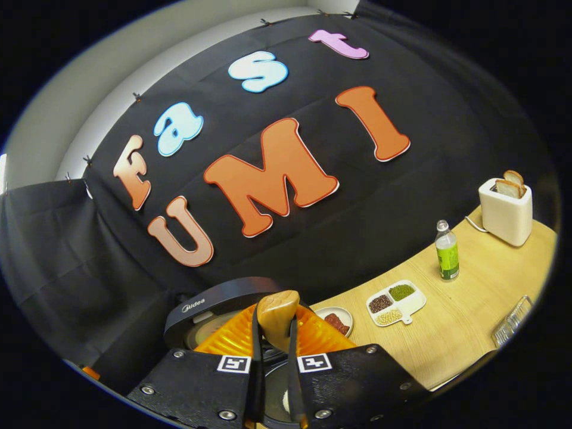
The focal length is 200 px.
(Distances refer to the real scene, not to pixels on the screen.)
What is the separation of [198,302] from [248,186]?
484 mm

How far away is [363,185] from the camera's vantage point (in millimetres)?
571

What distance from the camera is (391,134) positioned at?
514 mm

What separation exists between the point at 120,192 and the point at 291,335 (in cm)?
105.8

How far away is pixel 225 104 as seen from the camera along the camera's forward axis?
21.39 inches

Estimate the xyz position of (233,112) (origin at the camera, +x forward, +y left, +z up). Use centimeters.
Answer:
(54.9, 17.3, 39.7)

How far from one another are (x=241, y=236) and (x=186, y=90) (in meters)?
0.721

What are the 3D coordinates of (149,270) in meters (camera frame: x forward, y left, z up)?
(0.782, 0.719, -0.339)

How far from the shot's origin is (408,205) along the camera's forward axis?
1.862 ft

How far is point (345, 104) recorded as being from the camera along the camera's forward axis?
506 mm

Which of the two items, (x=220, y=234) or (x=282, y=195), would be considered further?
(x=220, y=234)

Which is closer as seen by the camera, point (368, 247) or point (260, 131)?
point (260, 131)

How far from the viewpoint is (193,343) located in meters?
0.176

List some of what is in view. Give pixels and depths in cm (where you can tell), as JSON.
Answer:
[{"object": "rice cooker", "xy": [222, 313], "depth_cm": 17.5}, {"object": "small plate", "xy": [335, 319], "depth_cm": 51.0}, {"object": "wooden spoon", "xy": [277, 319], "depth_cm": 10.4}, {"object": "wire chopstick holder", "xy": [511, 322]}, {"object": "white divided dish", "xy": [396, 301], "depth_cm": 43.2}, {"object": "white toaster", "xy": [505, 210]}]

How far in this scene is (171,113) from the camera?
56.7 cm

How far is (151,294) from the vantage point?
0.701 m

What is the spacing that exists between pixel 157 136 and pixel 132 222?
1.680 feet

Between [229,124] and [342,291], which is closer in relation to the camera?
[229,124]
